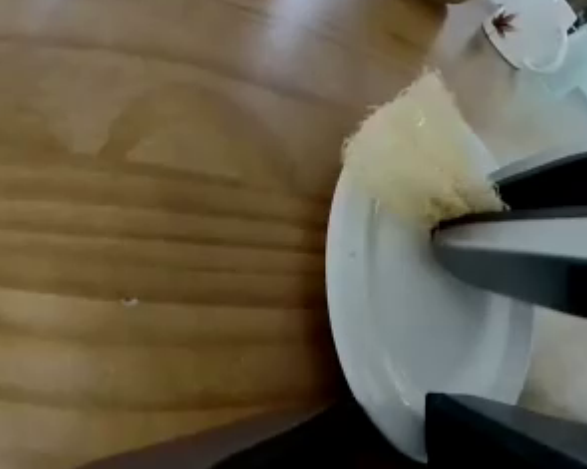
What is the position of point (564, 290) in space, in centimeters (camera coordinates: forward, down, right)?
(6.7, 1.6, 8.2)

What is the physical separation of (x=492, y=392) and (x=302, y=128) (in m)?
0.149

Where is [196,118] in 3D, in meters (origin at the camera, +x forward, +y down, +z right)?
(0.122, -0.046, -0.040)

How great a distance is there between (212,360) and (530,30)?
412 mm

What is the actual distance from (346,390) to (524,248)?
81 mm

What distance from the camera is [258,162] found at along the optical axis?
0.124 metres

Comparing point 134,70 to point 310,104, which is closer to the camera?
point 134,70

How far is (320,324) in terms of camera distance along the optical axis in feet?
0.359

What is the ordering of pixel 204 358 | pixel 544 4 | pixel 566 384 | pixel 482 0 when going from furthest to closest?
pixel 482 0 > pixel 544 4 > pixel 566 384 > pixel 204 358

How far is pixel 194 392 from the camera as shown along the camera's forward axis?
0.090m

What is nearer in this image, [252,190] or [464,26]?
[252,190]

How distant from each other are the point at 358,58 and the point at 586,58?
1.262ft

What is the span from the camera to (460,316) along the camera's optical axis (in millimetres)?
112

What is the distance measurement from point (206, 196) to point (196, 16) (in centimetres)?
10.0

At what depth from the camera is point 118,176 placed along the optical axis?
0.347 feet

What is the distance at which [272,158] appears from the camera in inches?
4.99

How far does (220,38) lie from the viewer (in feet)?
0.459

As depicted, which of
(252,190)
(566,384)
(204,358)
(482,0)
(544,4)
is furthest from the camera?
(482,0)

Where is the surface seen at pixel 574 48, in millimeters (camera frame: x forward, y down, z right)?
(261, -272, 354)

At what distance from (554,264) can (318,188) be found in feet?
0.309

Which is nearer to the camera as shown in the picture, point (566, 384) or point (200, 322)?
point (200, 322)

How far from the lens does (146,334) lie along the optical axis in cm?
9.2

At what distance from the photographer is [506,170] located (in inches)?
4.55
